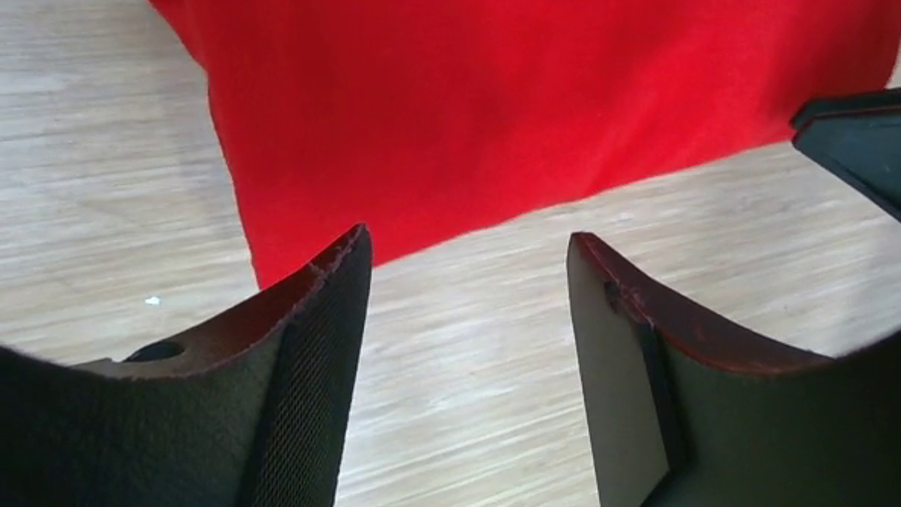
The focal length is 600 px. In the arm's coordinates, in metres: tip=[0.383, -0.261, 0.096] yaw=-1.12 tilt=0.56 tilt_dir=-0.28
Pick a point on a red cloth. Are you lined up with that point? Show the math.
Red cloth: pixel (463, 14)
Spot straight below the gripper: (415, 159)
Offset right in the image: about 0.018 m
Offset up in the image: about 0.044 m
Image right, in the arm's axes = (cos(yaw), sin(yaw)) = (cos(-1.12), sin(-1.12)) = (0.436, -0.900)
Image up, in the arm's axes = (-sin(yaw), cos(yaw)) = (0.900, 0.436)
Move = offset right * image right + offset up * image up = 0.018 * (0.436, -0.900) + 0.044 * (0.900, 0.436) = (0.047, 0.003) m
Target = tip + move = (0.383, -0.261) + (0.047, 0.003) = (0.430, -0.258) m
Distance to move = sqrt(0.047^2 + 0.003^2) = 0.047 m
Lined up (within 0.02 m)? 0.047 >= 0.02, so no
